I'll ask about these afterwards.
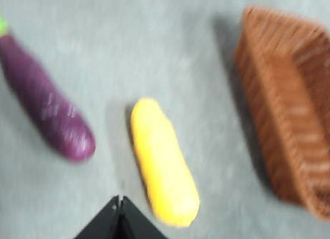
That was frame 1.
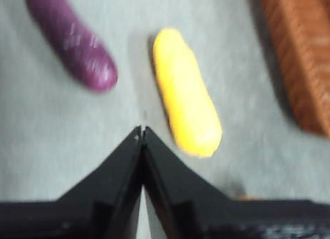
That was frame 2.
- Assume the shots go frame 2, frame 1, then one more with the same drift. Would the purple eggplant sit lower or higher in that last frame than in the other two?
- Lower
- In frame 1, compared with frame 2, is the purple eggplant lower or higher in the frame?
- Lower
